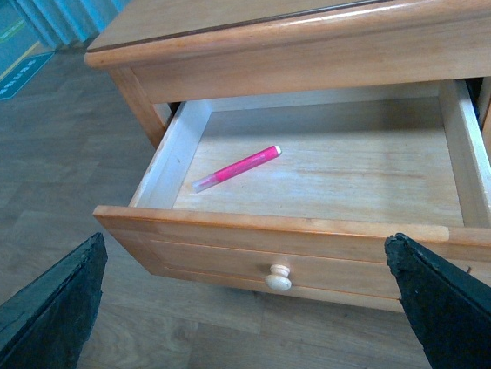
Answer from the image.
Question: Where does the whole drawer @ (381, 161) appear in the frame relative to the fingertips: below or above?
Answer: above

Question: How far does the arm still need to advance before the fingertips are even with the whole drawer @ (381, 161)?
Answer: 294 mm

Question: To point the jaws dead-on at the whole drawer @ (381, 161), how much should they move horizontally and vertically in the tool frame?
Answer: right by 199 mm, then down by 141 mm

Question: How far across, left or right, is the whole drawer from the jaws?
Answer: right by 199 mm

